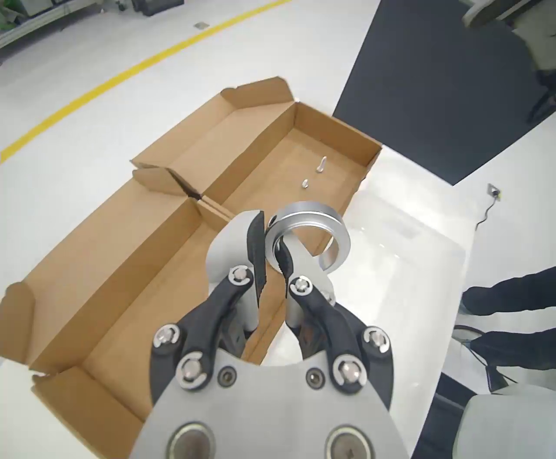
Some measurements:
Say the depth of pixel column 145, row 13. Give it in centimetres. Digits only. 188.3
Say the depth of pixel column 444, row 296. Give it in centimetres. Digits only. 37.8
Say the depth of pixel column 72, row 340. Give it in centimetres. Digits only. 26.2
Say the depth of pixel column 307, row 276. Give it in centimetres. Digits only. 9.8
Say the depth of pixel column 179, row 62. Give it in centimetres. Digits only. 163.9
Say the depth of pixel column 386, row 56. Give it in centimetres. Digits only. 80.6
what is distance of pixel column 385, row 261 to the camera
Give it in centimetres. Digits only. 39.7
